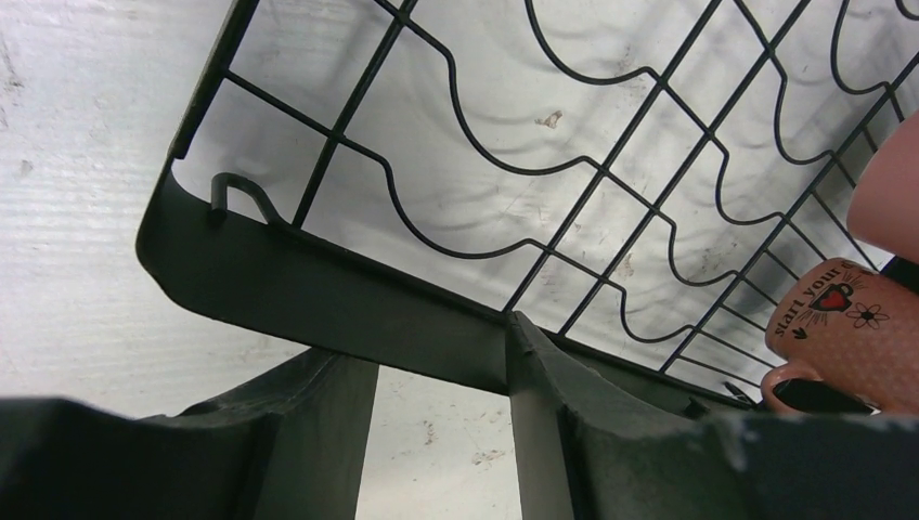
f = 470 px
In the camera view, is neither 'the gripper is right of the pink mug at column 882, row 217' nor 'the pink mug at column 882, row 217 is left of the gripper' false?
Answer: no
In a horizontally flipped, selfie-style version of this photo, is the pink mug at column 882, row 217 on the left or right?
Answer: left
